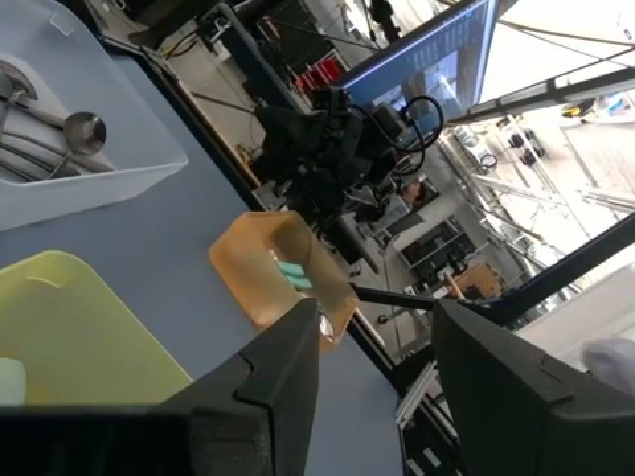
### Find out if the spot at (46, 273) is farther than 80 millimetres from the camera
yes

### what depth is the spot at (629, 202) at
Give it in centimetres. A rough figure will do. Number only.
371

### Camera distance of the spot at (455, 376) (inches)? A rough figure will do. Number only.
3

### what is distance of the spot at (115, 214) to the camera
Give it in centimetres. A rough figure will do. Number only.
40

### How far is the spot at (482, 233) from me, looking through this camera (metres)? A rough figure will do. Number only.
3.99

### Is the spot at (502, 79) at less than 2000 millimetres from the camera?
no

